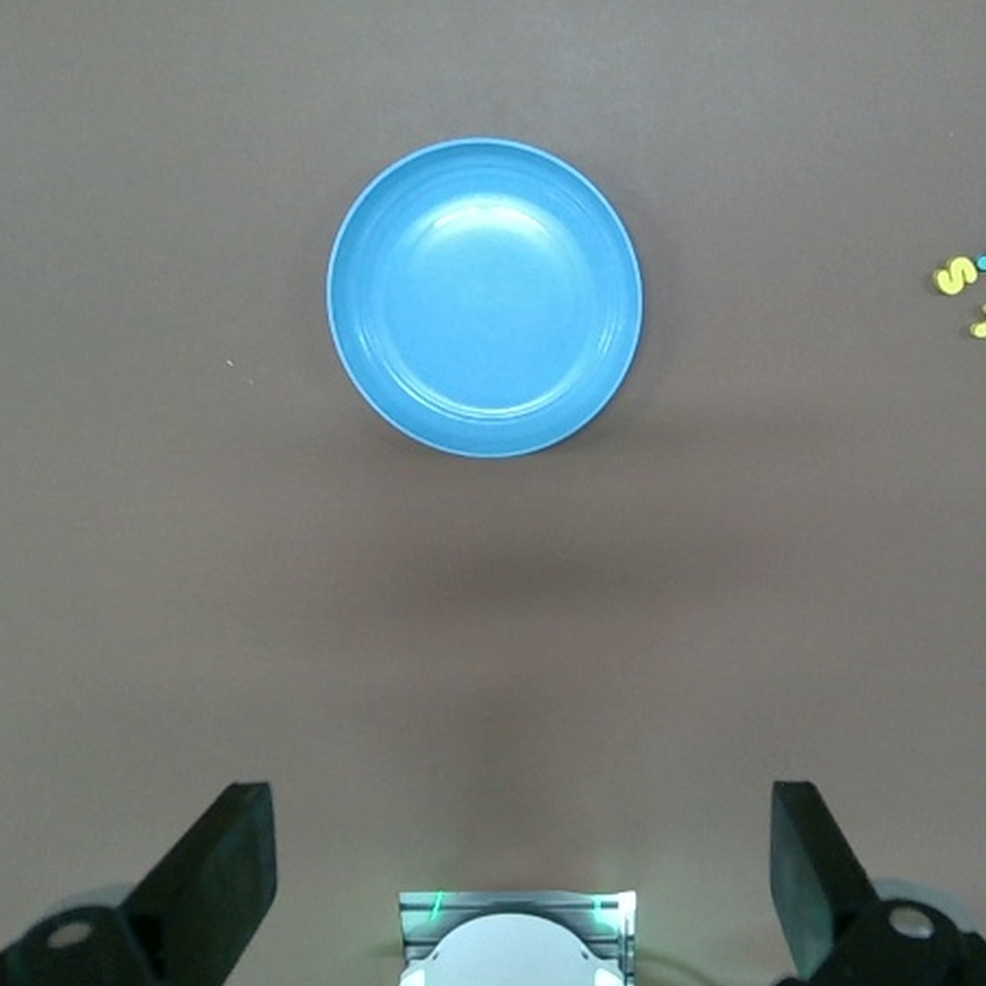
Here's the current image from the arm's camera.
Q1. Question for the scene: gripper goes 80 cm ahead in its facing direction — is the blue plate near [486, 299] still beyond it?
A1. no

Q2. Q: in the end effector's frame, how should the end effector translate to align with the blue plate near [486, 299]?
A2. left 5.0 cm, up 14.6 cm

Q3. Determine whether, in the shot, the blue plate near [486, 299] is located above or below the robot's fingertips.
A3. above

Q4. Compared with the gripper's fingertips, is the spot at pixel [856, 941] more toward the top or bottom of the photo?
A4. bottom

